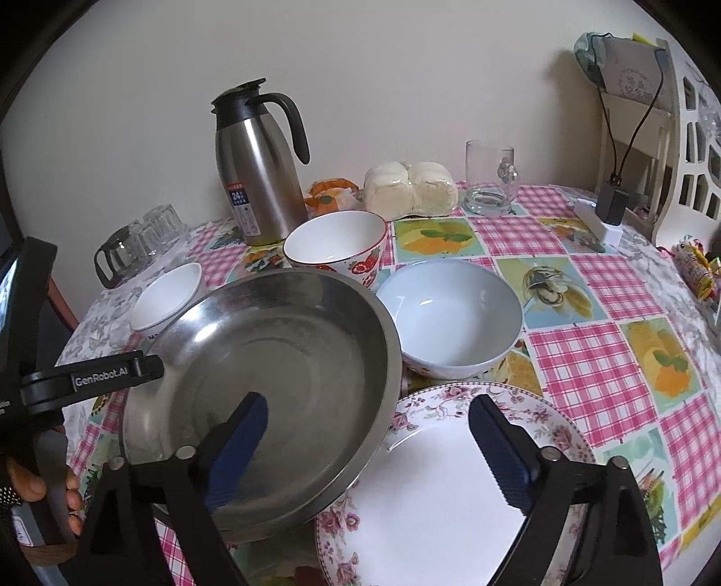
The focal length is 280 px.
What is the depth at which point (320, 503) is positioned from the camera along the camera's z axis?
105 millimetres

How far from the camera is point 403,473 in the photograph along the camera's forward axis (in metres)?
0.163

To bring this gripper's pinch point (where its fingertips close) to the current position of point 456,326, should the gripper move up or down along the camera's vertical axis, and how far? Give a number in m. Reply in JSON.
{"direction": "up", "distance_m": 0.029}

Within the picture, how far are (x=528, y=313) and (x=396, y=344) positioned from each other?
16.7 centimetres

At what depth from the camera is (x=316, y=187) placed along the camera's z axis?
48.1cm

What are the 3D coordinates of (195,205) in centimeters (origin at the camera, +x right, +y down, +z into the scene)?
(-43.9, -29.1, 57.6)

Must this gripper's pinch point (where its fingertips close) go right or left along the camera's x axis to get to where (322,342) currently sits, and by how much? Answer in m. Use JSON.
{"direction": "left", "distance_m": 0.036}

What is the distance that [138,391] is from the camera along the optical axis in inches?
6.96

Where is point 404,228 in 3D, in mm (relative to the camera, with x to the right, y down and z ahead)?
(57, -131, 390)

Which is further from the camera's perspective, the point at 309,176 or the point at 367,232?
the point at 309,176

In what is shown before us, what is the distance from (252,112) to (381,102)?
27.1 centimetres

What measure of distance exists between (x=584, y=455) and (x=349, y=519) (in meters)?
0.159

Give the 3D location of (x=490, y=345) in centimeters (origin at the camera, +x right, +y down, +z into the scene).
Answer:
(9.9, 2.2, 20.5)

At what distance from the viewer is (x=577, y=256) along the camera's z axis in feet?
0.976

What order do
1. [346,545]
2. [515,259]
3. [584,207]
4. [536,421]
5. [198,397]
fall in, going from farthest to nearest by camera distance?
[584,207] → [515,259] → [198,397] → [536,421] → [346,545]

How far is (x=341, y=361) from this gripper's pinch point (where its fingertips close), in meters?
0.075

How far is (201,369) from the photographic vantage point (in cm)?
22.1

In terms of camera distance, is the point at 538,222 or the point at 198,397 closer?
the point at 198,397

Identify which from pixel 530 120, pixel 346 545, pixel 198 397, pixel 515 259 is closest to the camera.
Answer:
pixel 346 545

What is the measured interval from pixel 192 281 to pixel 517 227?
471mm

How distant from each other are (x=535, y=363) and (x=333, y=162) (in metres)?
0.537

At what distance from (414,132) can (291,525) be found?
62.6 cm

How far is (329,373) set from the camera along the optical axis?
0.200 meters

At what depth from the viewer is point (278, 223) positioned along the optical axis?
16.44 inches

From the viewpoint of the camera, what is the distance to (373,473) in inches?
6.42

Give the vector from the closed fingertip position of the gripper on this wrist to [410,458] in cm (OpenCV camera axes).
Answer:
(3.0, 5.9, 4.1)

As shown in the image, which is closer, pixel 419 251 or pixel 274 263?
pixel 419 251
